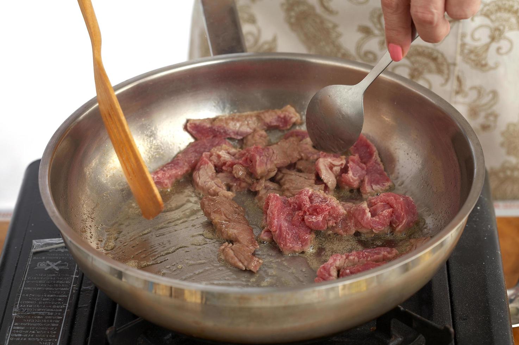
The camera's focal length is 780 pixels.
- So which is further, the black and white label or the sliced red meat at (243,123)?
- Of the black and white label and the sliced red meat at (243,123), the camera is farther from the sliced red meat.
- what depth is the metal spoon at (341,110) at
- The camera is separated from the metal spoon at (341,110) by 54.1 cm.
- Okay, pixel (222,104) versus pixel (180,256): which one's closer to the camera?
- Weighing pixel (222,104) against pixel (180,256) for camera distance, the nearer is pixel (180,256).
- If you measured straight from the metal spoon at (341,110) to the black and white label at (44,294) with a ruler, what would you get?
- As the crow flies, the metal spoon at (341,110) to the black and white label at (44,294) is 23.3 cm.
- Estimate the distance from the camera to the spoon handle at (383,64).
- From where the picture was taken, the spoon handle at (383,64) is about 51.3 cm away.
- Need depth of pixel (308,34) from the camera.
- The z-distance from the camera to pixel (308,34) is 72.4 cm.
- Depth to pixel (435,206), please.
- Pixel (435,206) is at a depth of 52.5 cm.
- distance from pixel (180,256) to the sliced red meat at (243,123)?
- As the crow flies, pixel (180,256) to the sliced red meat at (243,123) is 14.2 cm.
